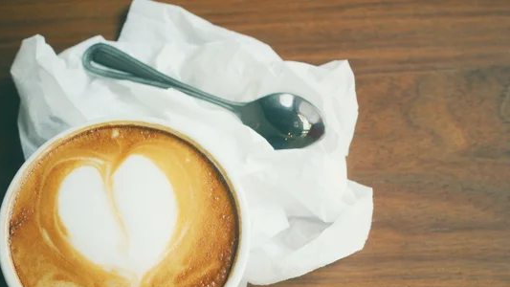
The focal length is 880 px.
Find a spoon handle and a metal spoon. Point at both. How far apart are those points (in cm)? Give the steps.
Spoon handle: pixel (141, 74), depth ≈ 44.8 cm
Metal spoon: pixel (254, 114), depth ≈ 44.8 cm
Gap across the image ≈ 6.1 cm
Depth gap = 44.8 − 44.8 = 0.0 cm
Total distance = √(gap across the image² + depth gap²) = √(6.1² + 0.0²) = 6.1 cm
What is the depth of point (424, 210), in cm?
43.9
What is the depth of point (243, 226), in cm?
38.3
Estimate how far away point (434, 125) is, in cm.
45.7
